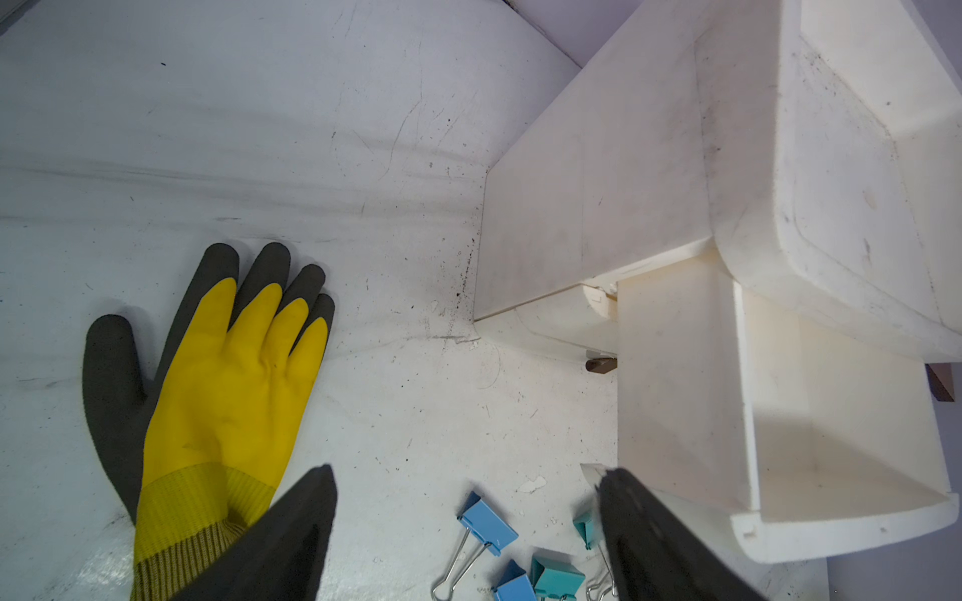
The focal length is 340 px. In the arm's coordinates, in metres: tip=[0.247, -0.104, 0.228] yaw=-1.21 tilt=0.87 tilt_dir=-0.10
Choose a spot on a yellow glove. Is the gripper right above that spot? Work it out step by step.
Yellow glove: pixel (223, 389)
Going straight down, the gripper lands at: (353, 432)
Offset right in the image: about -0.089 m
Offset up in the image: about 0.029 m
Image right, in the arm's axes = (cos(yaw), sin(yaw)) = (cos(-1.21), sin(-1.21)) = (0.353, -0.936)
Image up, in the arm's axes = (-sin(yaw), cos(yaw)) = (0.936, 0.353)
Move = offset right * image right + offset up * image up = -0.089 * (0.353, -0.936) + 0.029 * (0.936, 0.353) = (-0.004, 0.094) m
Target = tip + move = (0.247, -0.104) + (-0.004, 0.094) = (0.243, -0.010) m
Length of the move = sqrt((-0.004)^2 + 0.094^2) = 0.094 m
Lined up (within 0.02 m)? 0.094 >= 0.02, so no
